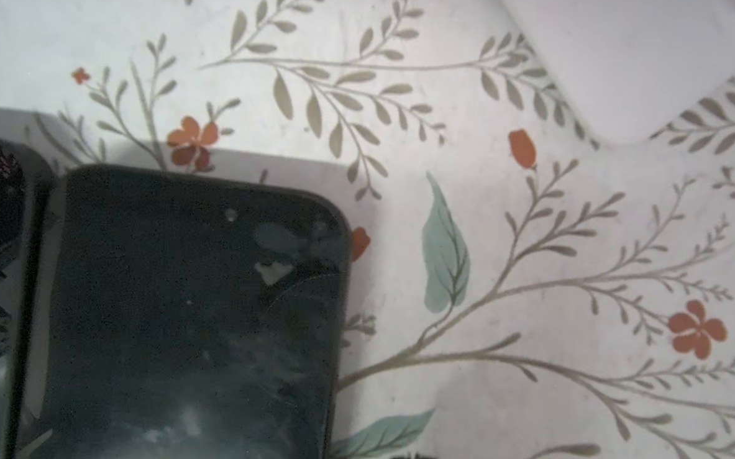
What's the depth of the spot at pixel (503,87) in this frame? Answer in a sentence.
Answer:
In this image, the depth of the spot at pixel (503,87) is roughly 10.7 cm.
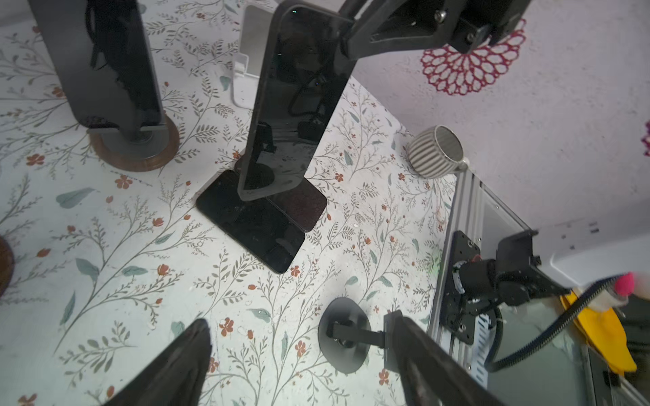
What's the depth of the spot at pixel (304,40) in this frame? Answer in a sentence.
Answer:
In this image, the depth of the spot at pixel (304,40) is roughly 13.1 cm.
